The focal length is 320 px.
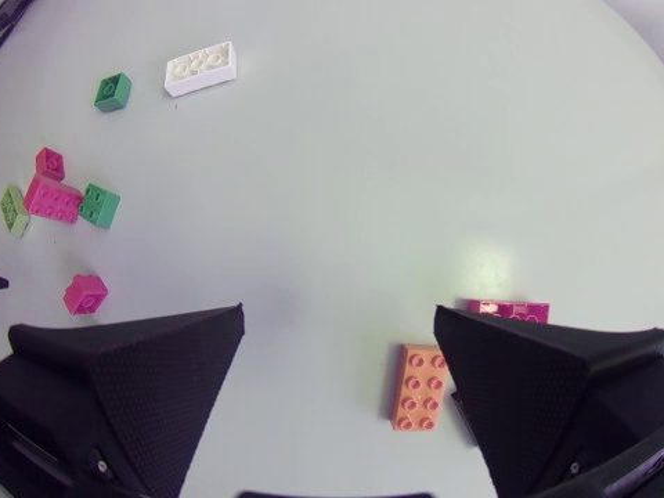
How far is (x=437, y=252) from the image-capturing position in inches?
8.72

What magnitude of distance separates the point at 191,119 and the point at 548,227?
1.048 feet

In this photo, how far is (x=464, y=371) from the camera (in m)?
0.09

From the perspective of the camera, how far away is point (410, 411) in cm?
19.2

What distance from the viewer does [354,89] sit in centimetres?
23.5

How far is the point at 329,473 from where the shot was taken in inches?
8.21

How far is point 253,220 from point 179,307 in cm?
9.2

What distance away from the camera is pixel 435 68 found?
0.23 m

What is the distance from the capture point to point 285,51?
241 mm

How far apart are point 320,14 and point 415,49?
100 mm

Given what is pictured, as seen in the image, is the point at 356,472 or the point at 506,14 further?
the point at 506,14

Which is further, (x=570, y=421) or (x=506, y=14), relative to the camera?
(x=506, y=14)

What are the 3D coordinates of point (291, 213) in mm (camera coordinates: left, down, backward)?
(30, -25, -227)

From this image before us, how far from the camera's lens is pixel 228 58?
218mm

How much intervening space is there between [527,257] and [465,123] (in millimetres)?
122

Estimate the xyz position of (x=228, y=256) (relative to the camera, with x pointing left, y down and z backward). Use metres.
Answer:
(0.077, 0.006, -0.226)

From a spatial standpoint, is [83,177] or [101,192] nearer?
[101,192]
